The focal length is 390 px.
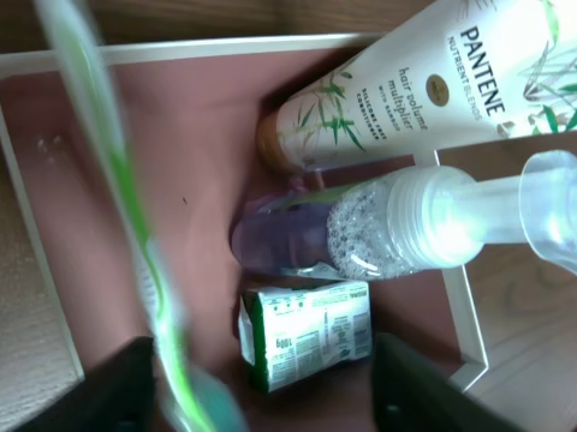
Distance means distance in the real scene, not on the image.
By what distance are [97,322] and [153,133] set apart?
4.20 inches

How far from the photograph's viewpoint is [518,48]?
13.5 centimetres

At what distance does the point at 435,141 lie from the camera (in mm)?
171

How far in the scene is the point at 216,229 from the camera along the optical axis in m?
0.235

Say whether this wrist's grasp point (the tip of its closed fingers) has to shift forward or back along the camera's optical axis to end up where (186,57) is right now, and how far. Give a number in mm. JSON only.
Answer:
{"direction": "forward", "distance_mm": 49}

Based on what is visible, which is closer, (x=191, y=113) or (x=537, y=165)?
(x=537, y=165)

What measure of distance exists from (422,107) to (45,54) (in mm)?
137

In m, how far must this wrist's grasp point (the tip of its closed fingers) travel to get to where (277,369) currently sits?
0.133

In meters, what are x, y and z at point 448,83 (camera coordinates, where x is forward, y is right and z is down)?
(0.151, 0.060, -0.050)

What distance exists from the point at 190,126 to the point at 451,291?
0.178 meters

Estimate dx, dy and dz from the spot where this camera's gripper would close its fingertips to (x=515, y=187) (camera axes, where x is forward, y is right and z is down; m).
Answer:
(0.039, 0.083, -0.043)

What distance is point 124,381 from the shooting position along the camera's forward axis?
0.241ft

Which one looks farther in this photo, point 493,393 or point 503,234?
point 493,393

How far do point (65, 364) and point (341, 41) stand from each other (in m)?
0.206

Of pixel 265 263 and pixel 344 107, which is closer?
pixel 344 107

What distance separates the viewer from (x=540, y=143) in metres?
0.481

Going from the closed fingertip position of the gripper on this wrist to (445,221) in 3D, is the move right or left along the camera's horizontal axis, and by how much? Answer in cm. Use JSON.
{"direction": "right", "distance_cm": 6.6}

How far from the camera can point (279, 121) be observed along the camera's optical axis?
0.760 ft

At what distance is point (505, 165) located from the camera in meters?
0.432

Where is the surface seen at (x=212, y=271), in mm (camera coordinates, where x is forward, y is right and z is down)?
(231, -46, 33)

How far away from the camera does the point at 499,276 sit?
1.348 ft

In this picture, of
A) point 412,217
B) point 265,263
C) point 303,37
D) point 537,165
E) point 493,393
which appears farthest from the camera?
point 493,393

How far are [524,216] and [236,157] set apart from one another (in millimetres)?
163

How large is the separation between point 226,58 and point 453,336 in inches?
7.75

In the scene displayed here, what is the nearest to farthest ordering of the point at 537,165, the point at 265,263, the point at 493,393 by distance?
the point at 537,165 → the point at 265,263 → the point at 493,393

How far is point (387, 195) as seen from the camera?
0.160m

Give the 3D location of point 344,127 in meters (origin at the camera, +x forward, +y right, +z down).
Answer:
(0.193, 0.027, -0.043)
